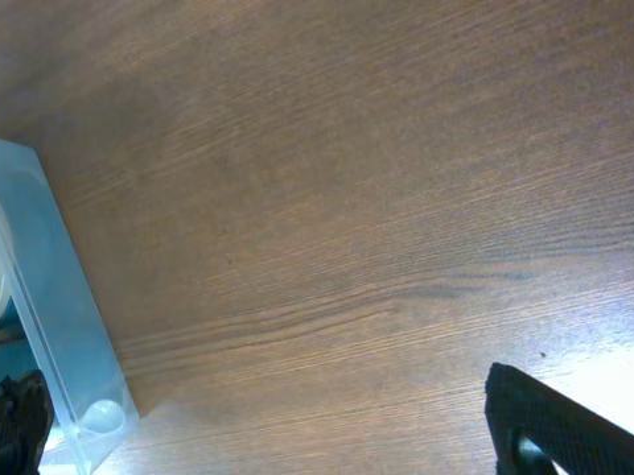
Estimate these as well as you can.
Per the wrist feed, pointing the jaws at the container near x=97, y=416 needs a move down.
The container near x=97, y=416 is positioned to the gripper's left.
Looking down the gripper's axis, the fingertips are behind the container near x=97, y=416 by 18.8 cm.
